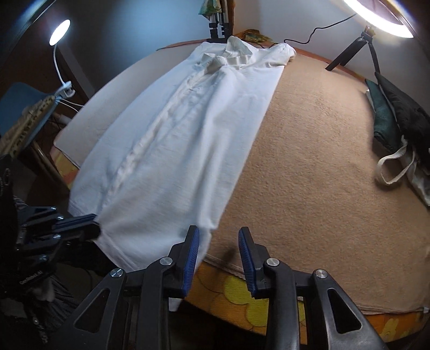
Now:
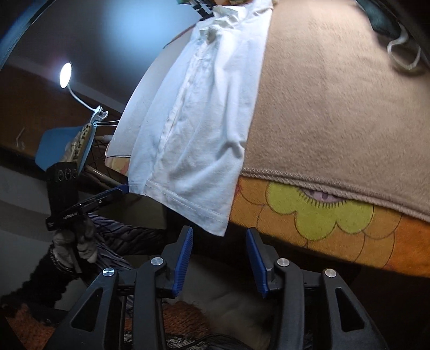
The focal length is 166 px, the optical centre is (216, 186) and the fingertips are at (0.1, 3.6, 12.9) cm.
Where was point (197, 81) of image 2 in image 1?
[178, 118]
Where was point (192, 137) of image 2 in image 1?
[155, 194]
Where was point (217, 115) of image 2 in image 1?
[191, 181]
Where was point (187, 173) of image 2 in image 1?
[141, 235]
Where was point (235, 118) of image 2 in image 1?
[210, 197]
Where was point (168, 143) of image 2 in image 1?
[125, 187]
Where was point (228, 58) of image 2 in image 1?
[222, 108]
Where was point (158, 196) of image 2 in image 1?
[101, 244]
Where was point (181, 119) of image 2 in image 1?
[148, 164]
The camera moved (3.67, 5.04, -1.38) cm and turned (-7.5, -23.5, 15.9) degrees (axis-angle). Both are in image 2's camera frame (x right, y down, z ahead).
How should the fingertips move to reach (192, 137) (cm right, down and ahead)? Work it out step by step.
Same point in image 1: (155, 194)
Lens distortion: small
Without the rotation = (155, 194) rotated by (7.5, 23.5, -15.9) degrees = (226, 179)
Shift in y = 179 - 137 = 42 px
Pixels from centre = 179 - 186 = -7 px
Depth = (focal length * move down - pixels from centre * move ahead) / shift = (166 * 5.04 - (-7) * (-1.38)) / 42 = (836.64 - 9.66) / 42 = 826.98 / 42 = 19.7 cm
Right of the camera: about -3.1 cm
Down from the camera: about -6.1 cm
From the fingertips = (right, down, depth) - fingertips = (-3.1, -6.1, 19.7) - (0.1, 3.6, 12.9) = (-3.2, -9.7, 6.8) cm
Between the fingers? no
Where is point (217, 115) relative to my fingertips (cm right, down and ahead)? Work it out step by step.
Same point in image 1: (191, 181)
Lens distortion: too large to triangulate
Depth by eye: about 17.4 cm
Right of the camera: about 0.1 cm
Down from the camera: about -8.0 cm
From the fingertips = (right, down, depth) - fingertips = (0.1, -8.0, 17.4) - (0.1, 3.6, 12.9) = (0.0, -11.6, 4.5) cm
Between the fingers? no
